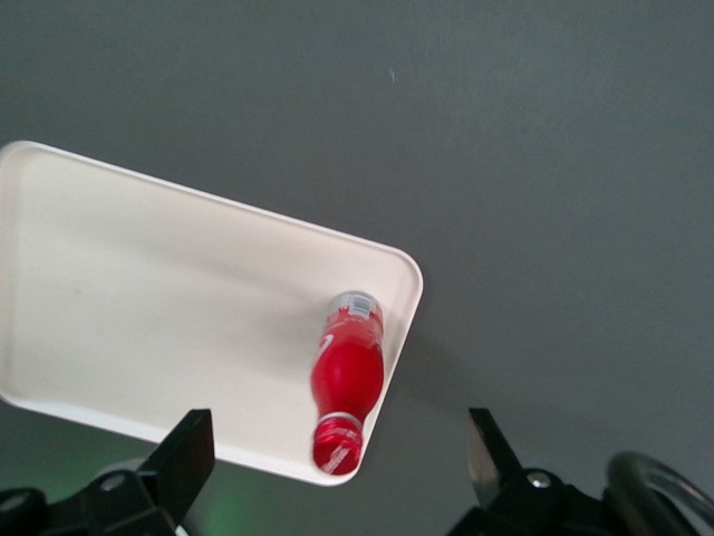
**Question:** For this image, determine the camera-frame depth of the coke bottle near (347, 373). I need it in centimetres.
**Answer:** 26.2 cm from the camera.

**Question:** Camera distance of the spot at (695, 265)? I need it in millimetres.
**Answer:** It's 391 mm away.

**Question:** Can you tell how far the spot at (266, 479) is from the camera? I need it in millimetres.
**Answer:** I'd estimate 459 mm.

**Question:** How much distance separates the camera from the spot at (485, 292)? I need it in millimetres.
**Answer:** I'd estimate 399 mm.

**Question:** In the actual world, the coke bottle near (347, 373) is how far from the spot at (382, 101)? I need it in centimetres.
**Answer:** Close to 22.3 cm.

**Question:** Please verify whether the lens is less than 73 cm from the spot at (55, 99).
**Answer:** Yes.

